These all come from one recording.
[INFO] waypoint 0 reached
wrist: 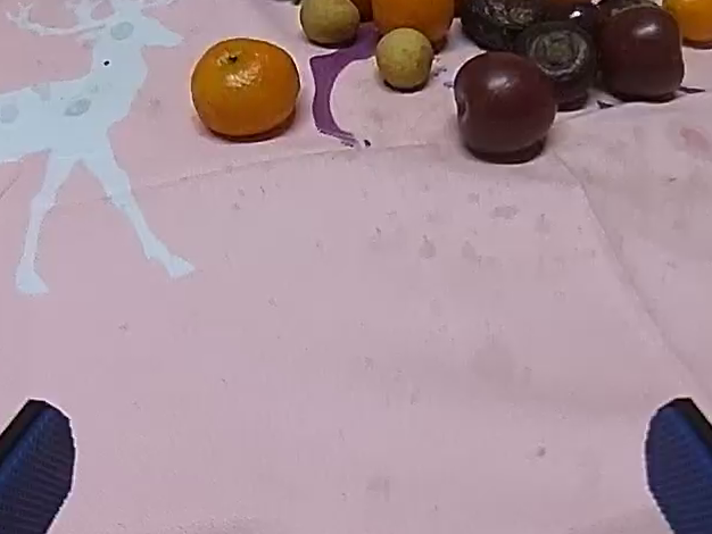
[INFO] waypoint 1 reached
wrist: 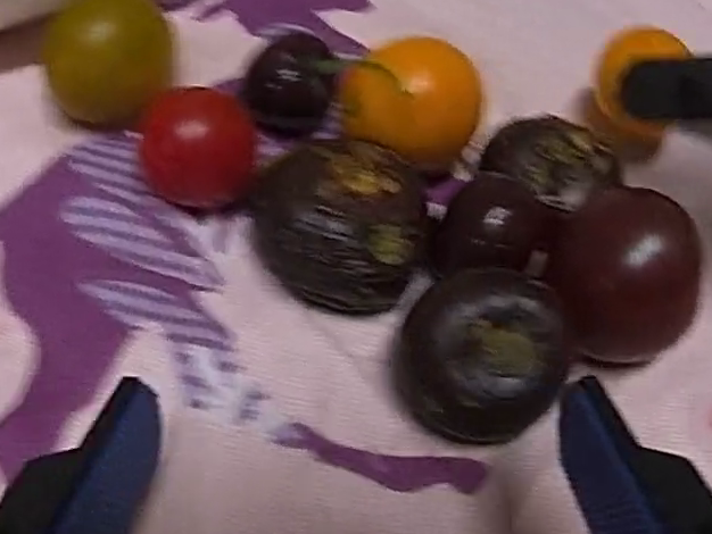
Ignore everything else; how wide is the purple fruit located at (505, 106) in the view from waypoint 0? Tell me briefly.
1.5 inches wide.
